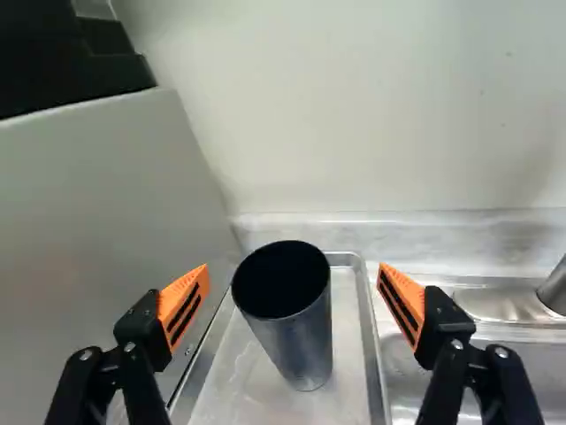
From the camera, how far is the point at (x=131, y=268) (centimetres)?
Roughly 18.8 cm from the viewpoint.
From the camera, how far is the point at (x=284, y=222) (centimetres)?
Roughly 39.4 cm from the viewpoint.
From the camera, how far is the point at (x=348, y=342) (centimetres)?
Roughly 28.1 cm from the viewpoint.
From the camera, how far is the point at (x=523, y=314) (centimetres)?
Roughly 27.0 cm from the viewpoint.
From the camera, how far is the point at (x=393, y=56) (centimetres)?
Roughly 24.6 cm from the viewpoint.
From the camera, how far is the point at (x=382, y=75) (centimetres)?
Roughly 25.9 cm from the viewpoint.
